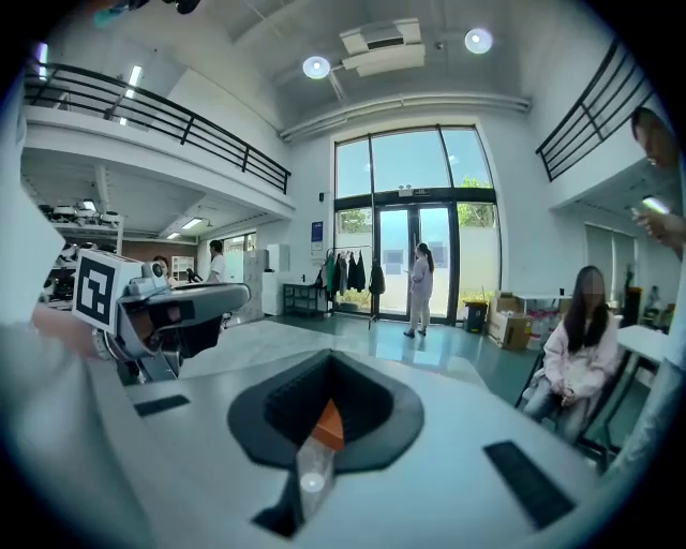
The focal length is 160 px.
the spot at x=409, y=213 camera range (feet): 9.8
est. distance the spot at x=336, y=268 to the spot at x=250, y=254 (feet): 7.7
the spot at x=336, y=268 depth value (feet): 10.4
camera depth of the spot at x=281, y=314 (feet): 11.8
measured distance the spot at x=384, y=255 to the spot at x=281, y=314 (feet): 8.7
the spot at x=405, y=281 camera distance (feet): 10.2
farther from camera (the spot at x=250, y=254 vs the spot at x=466, y=264): spot at x=250, y=254
camera range to the spot at x=384, y=255 (feet): 10.7
